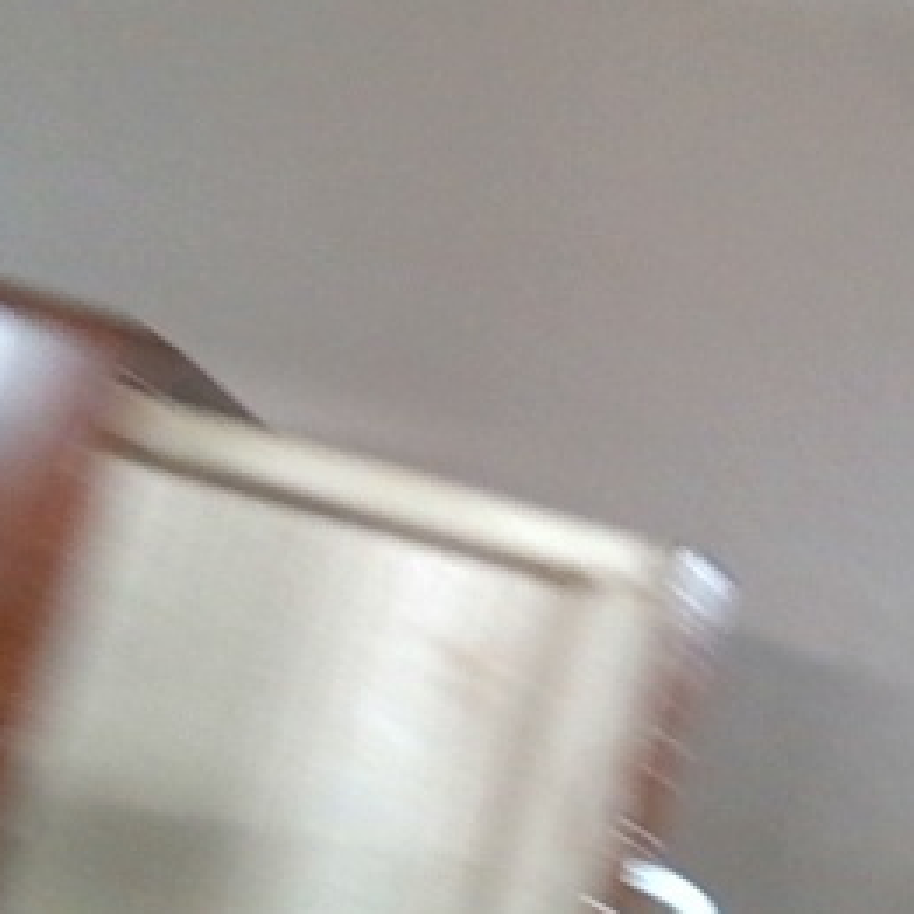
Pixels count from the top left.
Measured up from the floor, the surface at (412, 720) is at 0.13 metres.
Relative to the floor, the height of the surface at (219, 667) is 0.13 metres.
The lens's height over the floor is 0.50 metres.
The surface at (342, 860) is 0.13 metres above the floor.
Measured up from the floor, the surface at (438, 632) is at 0.13 metres.
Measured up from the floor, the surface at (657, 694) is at 0.17 metres.
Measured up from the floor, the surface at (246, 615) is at 0.13 metres.
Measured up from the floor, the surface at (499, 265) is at 0.00 metres.
